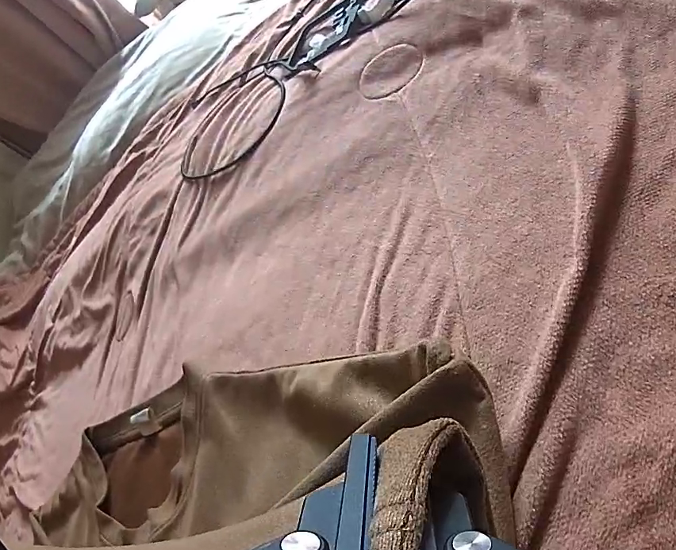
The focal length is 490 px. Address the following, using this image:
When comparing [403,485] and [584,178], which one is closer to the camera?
[403,485]

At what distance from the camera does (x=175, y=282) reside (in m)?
0.40

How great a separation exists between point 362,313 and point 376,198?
72mm

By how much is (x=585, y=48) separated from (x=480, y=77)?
6.3 cm

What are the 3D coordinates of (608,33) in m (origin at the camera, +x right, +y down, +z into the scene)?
(0.130, -0.125, 0.201)

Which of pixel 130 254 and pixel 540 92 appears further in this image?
pixel 130 254

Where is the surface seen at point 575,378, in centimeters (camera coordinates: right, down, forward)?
(7.2, 3.1, 13.6)

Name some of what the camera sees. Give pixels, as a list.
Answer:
- black looped cable (239, 128)

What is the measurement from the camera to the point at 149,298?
1.416 feet

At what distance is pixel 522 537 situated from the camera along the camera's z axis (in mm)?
118

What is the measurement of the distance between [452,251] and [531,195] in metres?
0.04

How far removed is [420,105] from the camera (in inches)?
10.96

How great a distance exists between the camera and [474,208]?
207 mm

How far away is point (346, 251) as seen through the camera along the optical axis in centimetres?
25.6

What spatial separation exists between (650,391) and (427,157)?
6.55 inches

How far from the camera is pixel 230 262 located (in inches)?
13.72

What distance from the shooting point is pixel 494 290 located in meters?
0.18
